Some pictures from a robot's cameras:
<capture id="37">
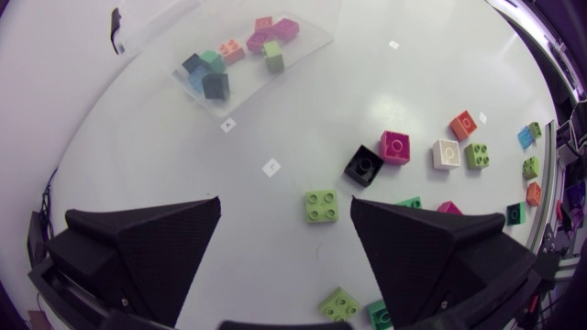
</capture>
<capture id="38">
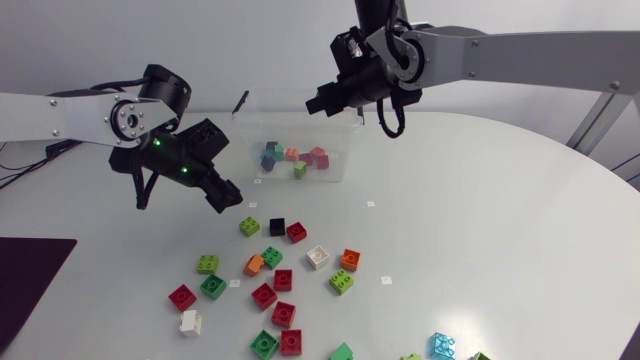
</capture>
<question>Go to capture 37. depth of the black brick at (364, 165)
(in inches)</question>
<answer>8.3 in.</answer>
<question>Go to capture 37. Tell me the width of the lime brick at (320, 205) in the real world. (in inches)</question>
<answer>1.2 in.</answer>
